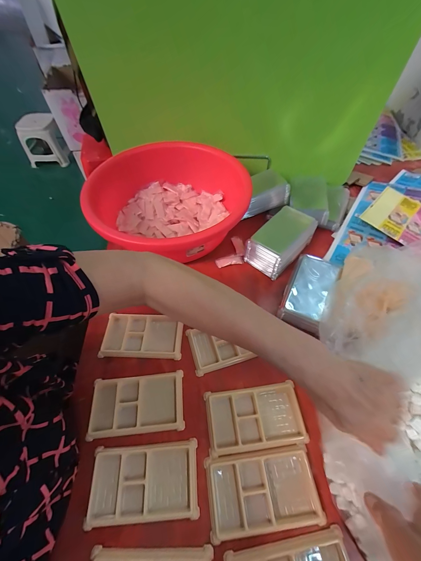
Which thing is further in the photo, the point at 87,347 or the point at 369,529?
the point at 87,347

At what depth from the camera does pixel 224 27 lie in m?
0.292

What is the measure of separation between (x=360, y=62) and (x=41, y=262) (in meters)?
0.570

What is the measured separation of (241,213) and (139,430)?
37.3 centimetres

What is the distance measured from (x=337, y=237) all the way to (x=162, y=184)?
43.1 centimetres

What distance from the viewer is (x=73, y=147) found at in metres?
1.503

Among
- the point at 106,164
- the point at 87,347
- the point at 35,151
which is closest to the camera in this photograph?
the point at 87,347

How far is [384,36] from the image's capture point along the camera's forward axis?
0.374 metres

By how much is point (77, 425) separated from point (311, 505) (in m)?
0.332

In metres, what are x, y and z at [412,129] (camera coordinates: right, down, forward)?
(0.630, -0.470, 0.730)

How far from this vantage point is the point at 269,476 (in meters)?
0.314

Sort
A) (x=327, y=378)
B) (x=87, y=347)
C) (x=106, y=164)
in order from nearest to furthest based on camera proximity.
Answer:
(x=327, y=378) → (x=87, y=347) → (x=106, y=164)

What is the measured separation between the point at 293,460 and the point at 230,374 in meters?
0.138

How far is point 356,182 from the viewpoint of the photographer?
0.608m

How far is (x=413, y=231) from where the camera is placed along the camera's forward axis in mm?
487

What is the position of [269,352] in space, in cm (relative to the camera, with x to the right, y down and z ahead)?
(6.1, 7.3, 23.9)

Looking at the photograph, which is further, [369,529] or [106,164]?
[106,164]

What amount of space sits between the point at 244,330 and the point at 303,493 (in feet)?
0.807

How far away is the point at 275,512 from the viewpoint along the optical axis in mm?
291

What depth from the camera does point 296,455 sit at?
0.318 metres

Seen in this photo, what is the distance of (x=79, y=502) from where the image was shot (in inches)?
11.59

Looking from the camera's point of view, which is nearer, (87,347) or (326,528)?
(326,528)

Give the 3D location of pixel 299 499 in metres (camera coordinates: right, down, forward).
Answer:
(0.112, 0.278, 0.296)
